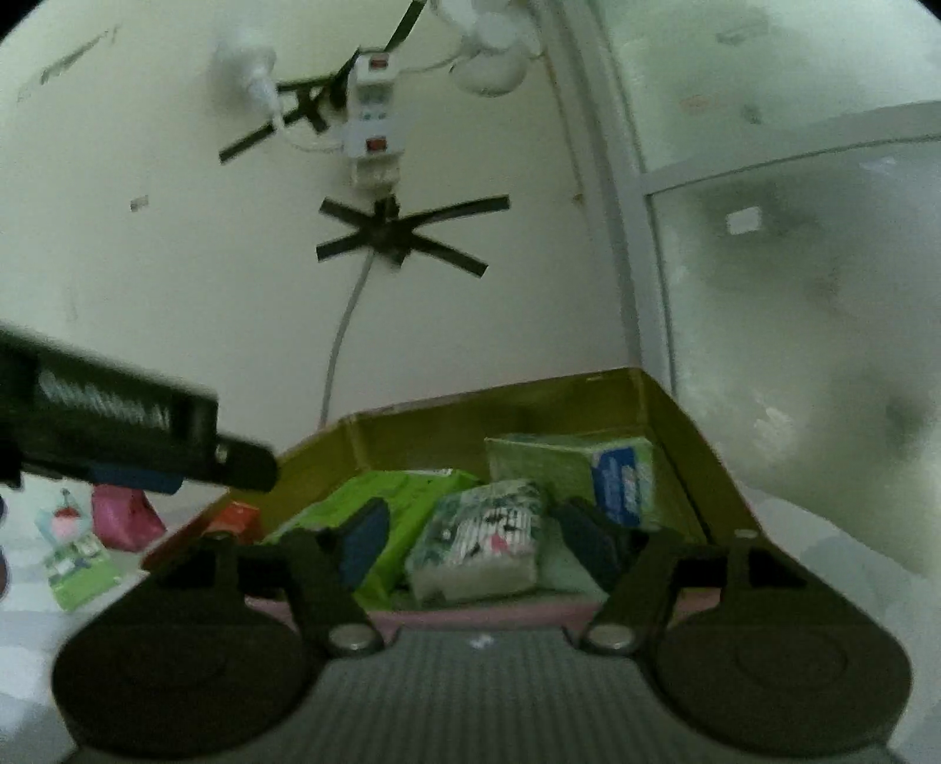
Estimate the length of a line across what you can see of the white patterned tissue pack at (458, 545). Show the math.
Physical size ≈ 5.7 cm
Opposite edges: (410, 553), (543, 533)
Size in pixels = sqrt((543 - 410)^2 + (553 - 533)^2) = 134 px
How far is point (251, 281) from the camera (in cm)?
42.4
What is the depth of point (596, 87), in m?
0.39
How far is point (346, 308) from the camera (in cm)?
45.9
